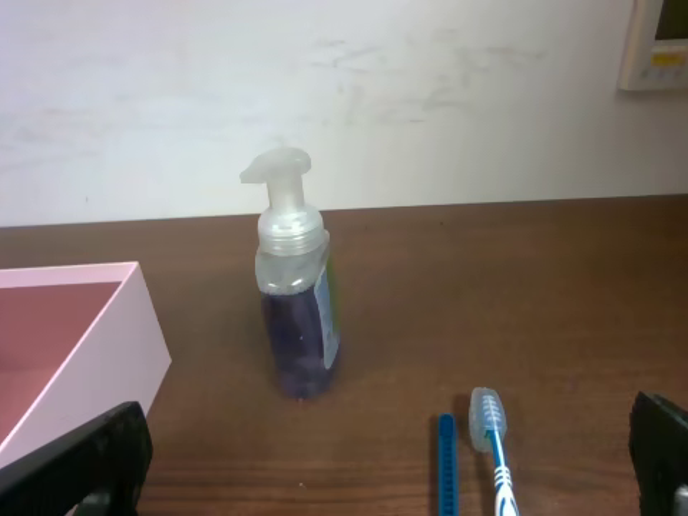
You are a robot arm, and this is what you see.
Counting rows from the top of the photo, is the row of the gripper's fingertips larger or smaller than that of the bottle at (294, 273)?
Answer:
larger
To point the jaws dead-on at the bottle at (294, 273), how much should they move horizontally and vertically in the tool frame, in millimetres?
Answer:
left by 48 and down by 57
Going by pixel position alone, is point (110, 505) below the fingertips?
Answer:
yes
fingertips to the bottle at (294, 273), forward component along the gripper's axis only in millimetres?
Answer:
184
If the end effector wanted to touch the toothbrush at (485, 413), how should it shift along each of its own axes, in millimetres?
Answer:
right by 69, down by 136 and forward by 149
